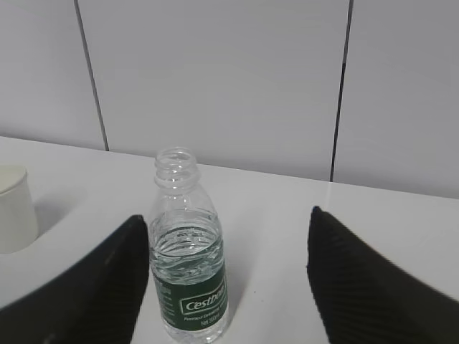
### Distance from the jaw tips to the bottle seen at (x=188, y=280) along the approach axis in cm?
10.7 cm

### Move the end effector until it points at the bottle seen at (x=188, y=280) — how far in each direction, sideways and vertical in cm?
2.8 cm left, 12.2 cm down

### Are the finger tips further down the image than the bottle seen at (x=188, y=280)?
no

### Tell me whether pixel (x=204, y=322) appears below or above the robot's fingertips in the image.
below

